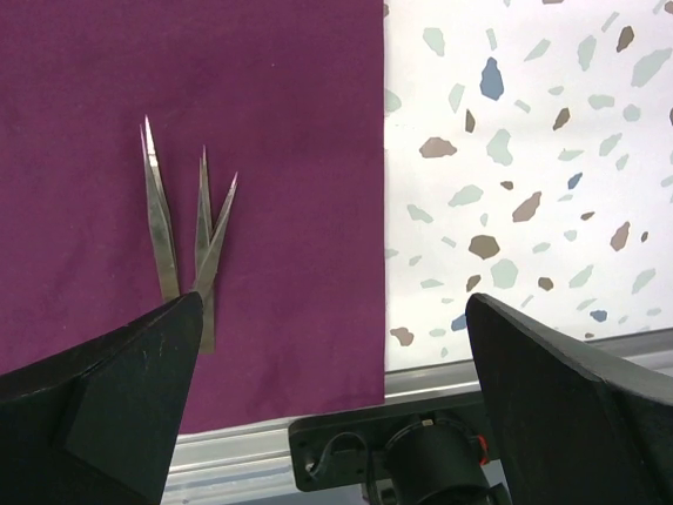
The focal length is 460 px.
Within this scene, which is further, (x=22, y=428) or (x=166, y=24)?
(x=166, y=24)

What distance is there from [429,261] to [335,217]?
0.224ft

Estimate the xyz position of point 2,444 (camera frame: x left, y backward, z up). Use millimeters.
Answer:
(44, -61, -26)

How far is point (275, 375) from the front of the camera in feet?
1.004

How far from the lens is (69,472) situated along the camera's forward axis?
0.250 ft

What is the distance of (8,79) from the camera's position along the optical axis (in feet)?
0.675

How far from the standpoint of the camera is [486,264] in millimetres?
294

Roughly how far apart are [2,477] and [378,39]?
21.6cm

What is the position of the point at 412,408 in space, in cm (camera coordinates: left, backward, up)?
(-5.7, -34.2, -11.5)

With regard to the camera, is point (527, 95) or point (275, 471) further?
point (275, 471)

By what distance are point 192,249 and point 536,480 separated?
0.671ft

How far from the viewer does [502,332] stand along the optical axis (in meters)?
0.119

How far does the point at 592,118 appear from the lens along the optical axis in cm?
25.6

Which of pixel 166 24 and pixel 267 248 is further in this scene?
pixel 267 248

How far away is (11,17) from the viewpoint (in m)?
0.195

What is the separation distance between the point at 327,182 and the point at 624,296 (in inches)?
9.10

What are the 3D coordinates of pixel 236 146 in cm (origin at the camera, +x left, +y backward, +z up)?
(5.1, -23.4, 5.4)

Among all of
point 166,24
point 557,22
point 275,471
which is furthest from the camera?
point 275,471

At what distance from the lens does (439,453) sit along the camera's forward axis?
1.026ft

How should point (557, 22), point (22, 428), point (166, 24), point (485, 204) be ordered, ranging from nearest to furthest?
point (22, 428), point (166, 24), point (557, 22), point (485, 204)

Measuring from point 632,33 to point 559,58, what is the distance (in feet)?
0.131

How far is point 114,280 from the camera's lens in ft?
0.842

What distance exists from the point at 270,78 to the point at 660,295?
0.307m
